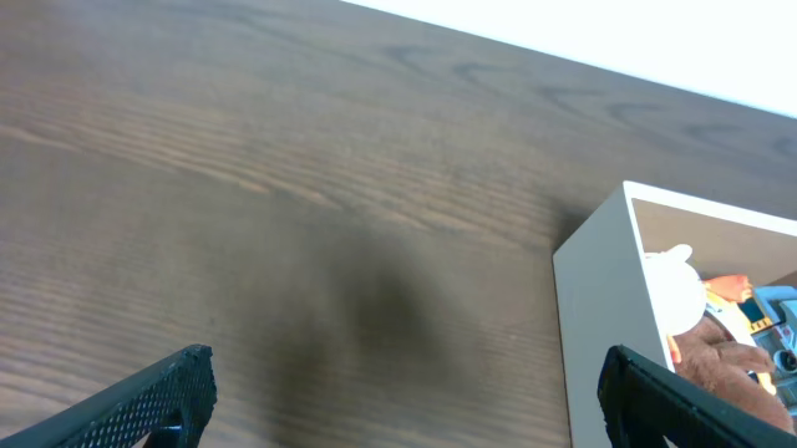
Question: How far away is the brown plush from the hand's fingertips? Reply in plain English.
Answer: The Euclidean distance from the gripper fingertips to the brown plush is 23.5 centimetres.

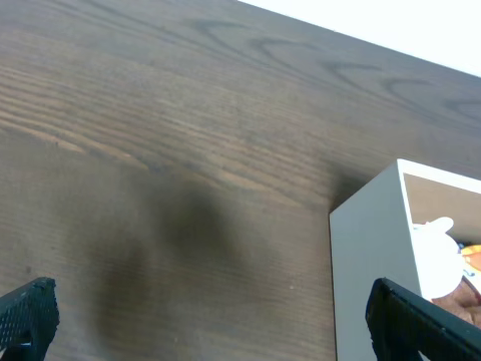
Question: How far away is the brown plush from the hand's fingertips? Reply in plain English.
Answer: The Euclidean distance from the gripper fingertips to the brown plush is 23.9 centimetres.

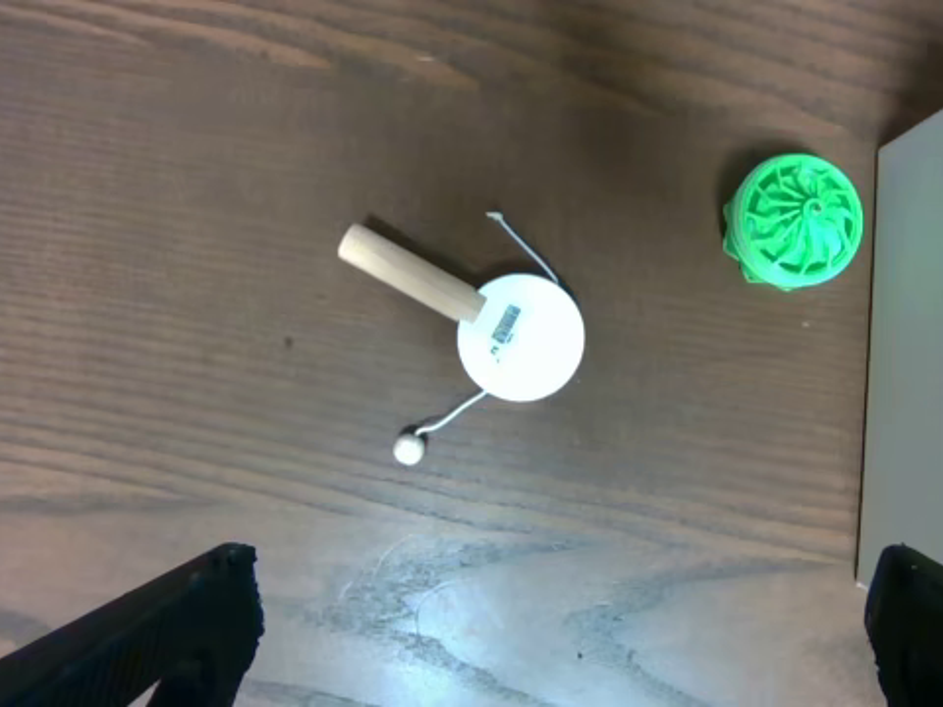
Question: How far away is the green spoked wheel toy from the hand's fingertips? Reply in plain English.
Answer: The Euclidean distance from the gripper fingertips to the green spoked wheel toy is 19.5 centimetres.

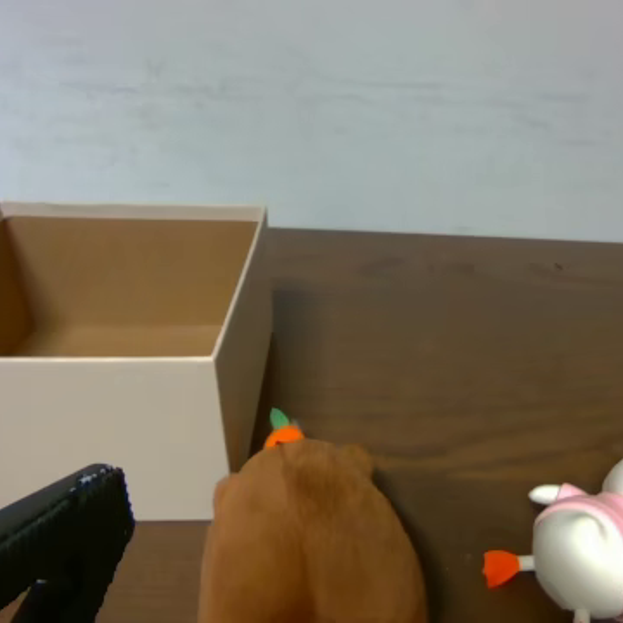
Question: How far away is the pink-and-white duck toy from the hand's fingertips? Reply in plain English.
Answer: The Euclidean distance from the gripper fingertips to the pink-and-white duck toy is 17.9 centimetres.

